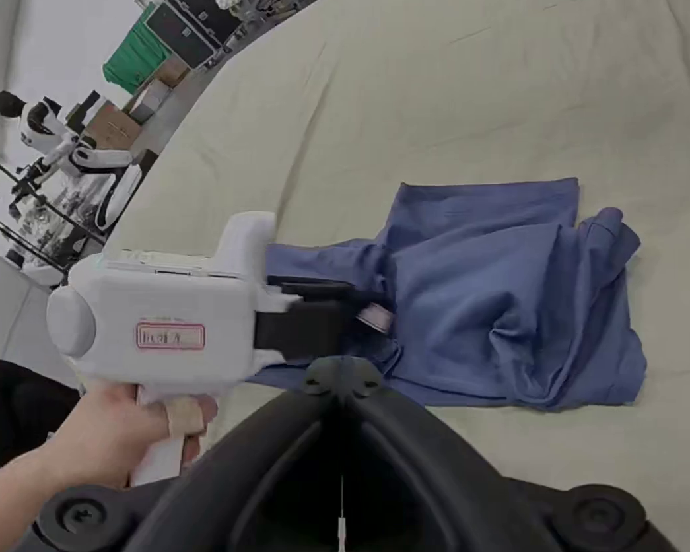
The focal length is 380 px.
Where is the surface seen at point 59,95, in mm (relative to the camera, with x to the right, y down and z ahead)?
(-7393, -4249, 6963)

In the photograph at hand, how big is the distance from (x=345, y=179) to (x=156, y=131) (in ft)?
18.99

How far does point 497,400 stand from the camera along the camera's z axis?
0.803 ft

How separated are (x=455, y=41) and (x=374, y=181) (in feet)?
0.89

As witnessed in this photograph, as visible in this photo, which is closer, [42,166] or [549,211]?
[549,211]

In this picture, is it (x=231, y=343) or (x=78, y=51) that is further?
(x=78, y=51)

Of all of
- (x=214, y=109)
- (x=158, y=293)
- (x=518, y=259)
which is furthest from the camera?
(x=214, y=109)

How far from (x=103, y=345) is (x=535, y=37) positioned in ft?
1.77

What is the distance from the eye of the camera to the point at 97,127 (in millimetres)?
5487

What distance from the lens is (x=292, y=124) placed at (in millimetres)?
655

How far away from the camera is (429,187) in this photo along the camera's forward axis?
0.36 meters

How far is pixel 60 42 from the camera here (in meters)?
6.51

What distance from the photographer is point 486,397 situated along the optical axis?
0.821 ft

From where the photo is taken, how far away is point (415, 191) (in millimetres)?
368

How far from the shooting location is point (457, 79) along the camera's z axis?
0.43 m

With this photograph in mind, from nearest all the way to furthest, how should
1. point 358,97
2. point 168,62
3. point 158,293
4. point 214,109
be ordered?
point 158,293 → point 358,97 → point 214,109 → point 168,62

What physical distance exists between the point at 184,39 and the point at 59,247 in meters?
3.39

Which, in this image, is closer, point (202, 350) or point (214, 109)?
point (202, 350)

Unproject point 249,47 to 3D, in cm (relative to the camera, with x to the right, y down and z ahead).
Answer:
(-42.0, -97.8, 138.8)

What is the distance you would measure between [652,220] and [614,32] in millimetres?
262

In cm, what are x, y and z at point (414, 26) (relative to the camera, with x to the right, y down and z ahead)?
(13.2, -44.8, 57.0)

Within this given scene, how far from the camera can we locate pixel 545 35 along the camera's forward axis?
0.36 metres

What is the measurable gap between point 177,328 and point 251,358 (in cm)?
4.5
